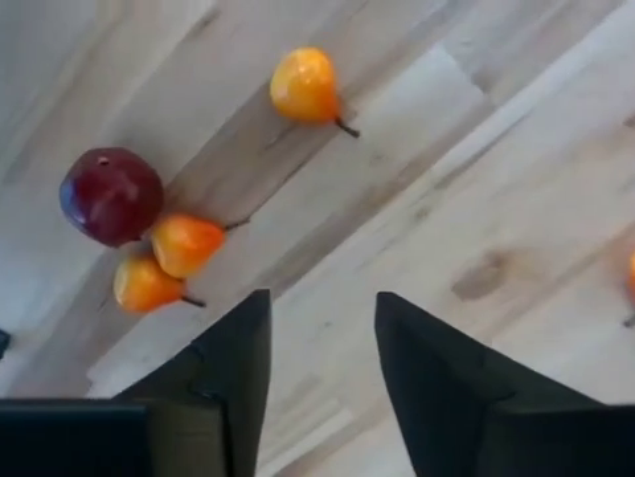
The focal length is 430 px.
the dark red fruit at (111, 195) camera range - 19.1 cm
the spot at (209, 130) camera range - 21.9 cm
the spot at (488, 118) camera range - 21.4 cm
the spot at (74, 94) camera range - 21.6 cm
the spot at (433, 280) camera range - 23.6 cm
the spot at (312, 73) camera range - 19.1 cm
